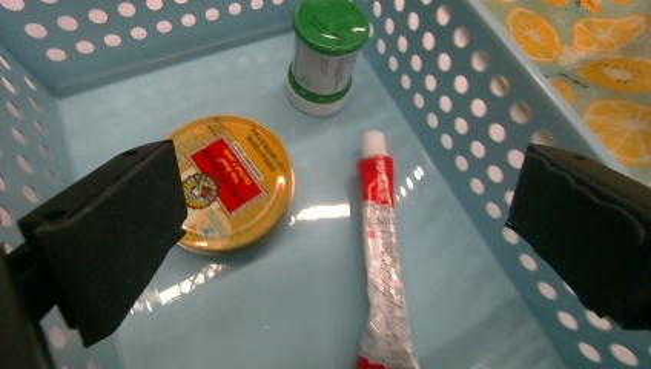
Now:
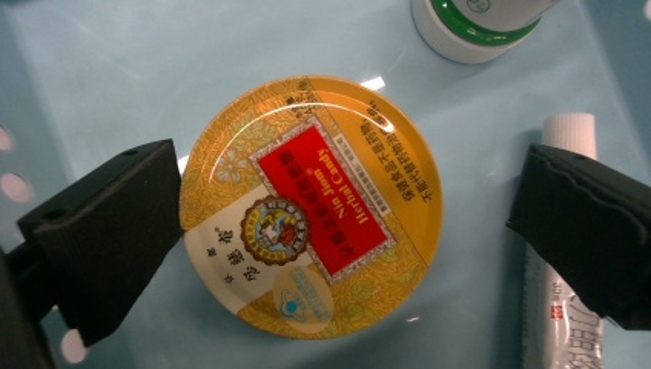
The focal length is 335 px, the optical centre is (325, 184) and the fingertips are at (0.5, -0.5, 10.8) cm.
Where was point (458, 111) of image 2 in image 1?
[317, 140]
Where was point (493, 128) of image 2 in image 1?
[338, 148]
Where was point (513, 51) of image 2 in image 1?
[346, 109]
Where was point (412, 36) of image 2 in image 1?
[287, 104]
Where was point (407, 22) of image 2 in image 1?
[284, 97]
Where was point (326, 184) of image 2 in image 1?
[228, 165]
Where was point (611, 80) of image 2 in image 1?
[405, 122]
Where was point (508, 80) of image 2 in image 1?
[345, 123]
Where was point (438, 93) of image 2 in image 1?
[304, 131]
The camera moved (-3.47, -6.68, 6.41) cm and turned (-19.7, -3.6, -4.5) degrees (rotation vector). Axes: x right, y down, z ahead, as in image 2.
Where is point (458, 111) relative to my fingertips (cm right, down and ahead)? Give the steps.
Same point in image 1: (317, 140)
Lens distortion: small
With the camera's turn undone = (317, 140) rotated by (19.7, 3.6, 4.5) degrees = (347, 12)
Shift in x = 347 - 458 = -111 px
Pixels from centre = 347 - 325 = 22 px
Depth = (focal length × move right - pixels from centre × move ahead) / shift = (335 × (-3.47) - 22 × 6.41) / (-111) = (-1162.45 - 141.02) / (-111) = -1303.47 / (-111) = 11.7 cm
Right of the camera = (x - centre x) × depth / focal length = (458 - 325) × 11.7 / 335 = 4.6 cm
Down from the camera = (y - centre y) × depth / focal length = (111 - 184) × 11.7 / 335 = -2.5 cm
From the fingertips = (right, down, depth) - fingertips = (4.6, -2.5, 11.7) - (0.5, -0.5, 10.8) = (4.1, -2.0, 0.9) cm
Would closing now pinch that exact spot? no
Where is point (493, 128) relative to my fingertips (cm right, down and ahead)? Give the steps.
Same point in image 1: (338, 148)
Lens distortion: small
With the camera's turn undone = (338, 148) rotated by (19.7, 3.6, 4.5) degrees = (370, 24)
Shift in x = 370 - 493 = -123 px
Pixels from centre = 370 - 325 = 45 px
Depth = (focal length × move right - pixels from centre × move ahead) / shift = (335 × (-3.47) - 45 × 6.41) / (-123) = (-1162.45 - 288.45) / (-123) = -1450.9 / (-123) = 11.8 cm
Right of the camera = (x - centre x) × depth / focal length = (493 - 325) × 11.8 / 335 = 5.9 cm
Down from the camera = (y - centre y) × depth / focal length = (128 - 184) × 11.8 / 335 = -2.0 cm
From the fingertips = (right, down, depth) - fingertips = (5.9, -2.0, 11.8) - (0.5, -0.5, 10.8) = (5.4, -1.5, 1.0) cm
Would closing now pinch that exact spot? no
